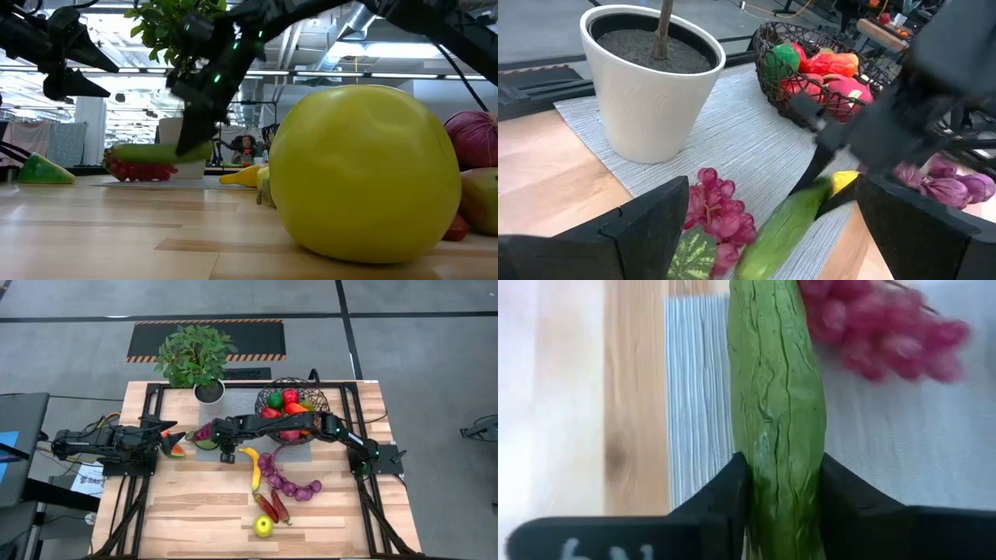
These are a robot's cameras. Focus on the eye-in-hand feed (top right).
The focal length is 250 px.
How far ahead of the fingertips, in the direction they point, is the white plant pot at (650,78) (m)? 0.116
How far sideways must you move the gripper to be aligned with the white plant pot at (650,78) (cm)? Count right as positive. -9.2
